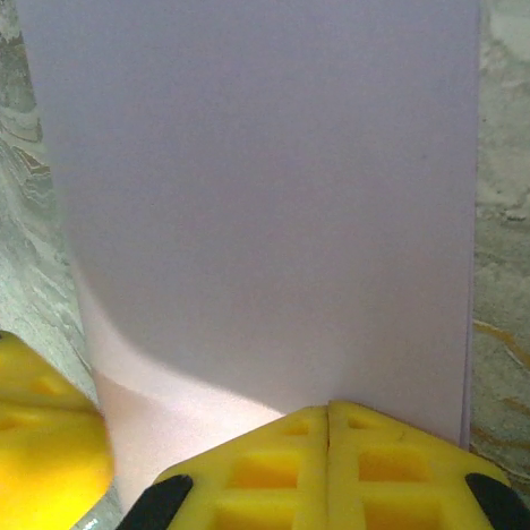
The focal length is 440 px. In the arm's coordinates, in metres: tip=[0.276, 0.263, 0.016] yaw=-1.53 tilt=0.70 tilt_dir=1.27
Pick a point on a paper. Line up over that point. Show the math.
Paper: pixel (266, 179)
Going straight down, the gripper lands at: (335, 421)
Error right in the picture ≈ -0.014 m
Error up in the picture ≈ 0.051 m
Picture right, in the arm's axes = (cos(yaw), sin(yaw)) = (cos(-1.53), sin(-1.53)) = (0.041, -0.999)
Picture up, in the arm's axes = (-sin(yaw), cos(yaw)) = (0.999, 0.041)
Move = error right × picture right + error up × picture up = -0.014 × (0.041, -0.999) + 0.051 × (0.999, 0.041) = (0.050, 0.016) m
Target = tip + move = (0.276, 0.263) + (0.050, 0.016) = (0.326, 0.279) m
Distance to move = √(0.050² + 0.016²) = 0.052 m
Lined up before moving (within 0.02 m)? 0.052 ≥ 0.02, so no
